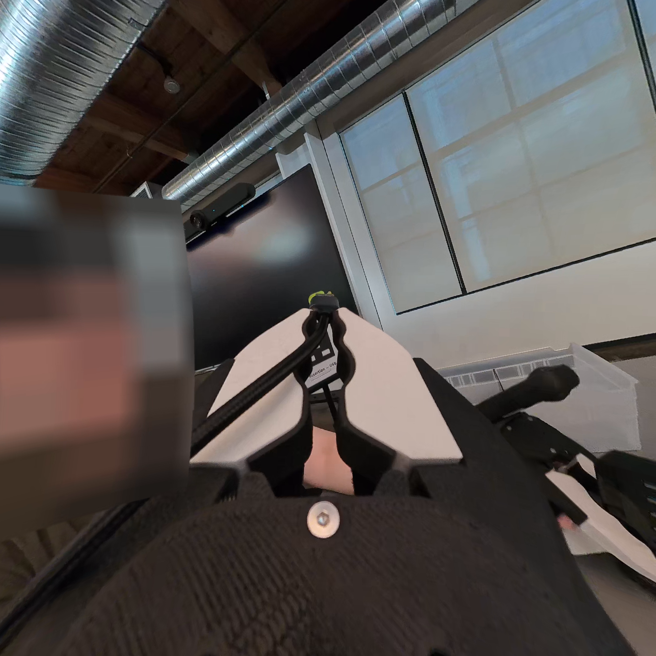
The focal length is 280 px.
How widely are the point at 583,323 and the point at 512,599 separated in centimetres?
316.5

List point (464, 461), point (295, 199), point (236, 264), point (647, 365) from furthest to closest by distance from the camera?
1. point (236, 264)
2. point (295, 199)
3. point (647, 365)
4. point (464, 461)

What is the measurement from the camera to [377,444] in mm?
67

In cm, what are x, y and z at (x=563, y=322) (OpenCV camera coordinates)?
(206.7, -4.6, 241.1)

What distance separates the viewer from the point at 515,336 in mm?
2586

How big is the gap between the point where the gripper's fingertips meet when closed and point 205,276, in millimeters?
2132

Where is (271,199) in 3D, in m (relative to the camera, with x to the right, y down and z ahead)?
(-0.351, -0.800, 1.707)

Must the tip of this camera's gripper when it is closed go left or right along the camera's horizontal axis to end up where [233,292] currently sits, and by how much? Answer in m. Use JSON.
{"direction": "left", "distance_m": 0.669}

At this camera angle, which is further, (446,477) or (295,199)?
(295,199)

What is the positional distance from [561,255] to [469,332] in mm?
973

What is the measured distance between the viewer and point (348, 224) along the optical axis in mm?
3037

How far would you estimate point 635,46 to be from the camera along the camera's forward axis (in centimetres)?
198.9

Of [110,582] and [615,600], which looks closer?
[110,582]

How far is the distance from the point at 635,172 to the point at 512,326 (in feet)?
4.640

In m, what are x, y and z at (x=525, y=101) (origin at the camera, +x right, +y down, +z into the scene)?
(1.646, -1.891, 2.296)

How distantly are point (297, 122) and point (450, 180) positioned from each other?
1.502m

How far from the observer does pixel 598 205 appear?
222.6cm

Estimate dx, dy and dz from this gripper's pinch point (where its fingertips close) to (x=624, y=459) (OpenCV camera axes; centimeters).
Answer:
(25.8, 12.1, 9.3)

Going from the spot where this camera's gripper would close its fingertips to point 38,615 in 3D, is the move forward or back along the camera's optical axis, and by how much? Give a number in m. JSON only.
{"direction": "back", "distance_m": 0.102}

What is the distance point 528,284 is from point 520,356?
2394mm

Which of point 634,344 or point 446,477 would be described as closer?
point 446,477

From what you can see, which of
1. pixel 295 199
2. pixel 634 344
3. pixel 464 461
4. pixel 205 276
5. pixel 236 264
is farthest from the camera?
pixel 634 344

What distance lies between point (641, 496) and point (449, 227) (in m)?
2.879

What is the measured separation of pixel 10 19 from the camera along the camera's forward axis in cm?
131.0

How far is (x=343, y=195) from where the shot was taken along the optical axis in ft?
9.868

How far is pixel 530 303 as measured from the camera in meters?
2.489

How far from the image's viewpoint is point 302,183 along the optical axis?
1603 mm
